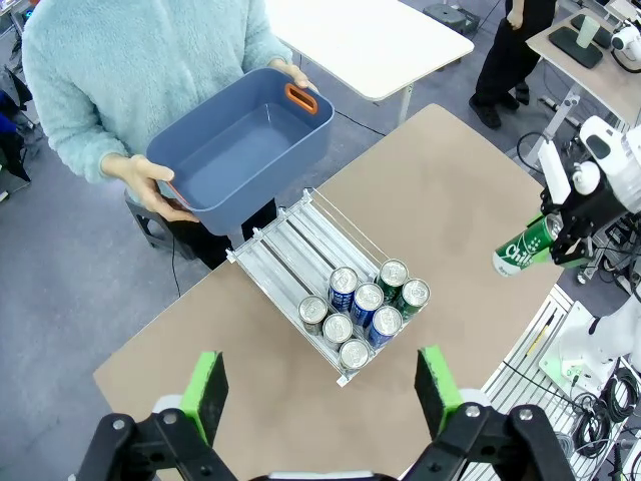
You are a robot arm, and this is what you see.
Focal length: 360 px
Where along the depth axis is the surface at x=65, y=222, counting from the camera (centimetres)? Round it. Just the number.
181

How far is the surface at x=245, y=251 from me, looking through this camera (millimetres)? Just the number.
800

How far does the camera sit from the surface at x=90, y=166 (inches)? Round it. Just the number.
21

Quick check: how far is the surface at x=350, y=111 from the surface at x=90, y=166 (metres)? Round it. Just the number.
1.89

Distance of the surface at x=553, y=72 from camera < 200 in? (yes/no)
yes

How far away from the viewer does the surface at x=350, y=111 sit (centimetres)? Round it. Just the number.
220

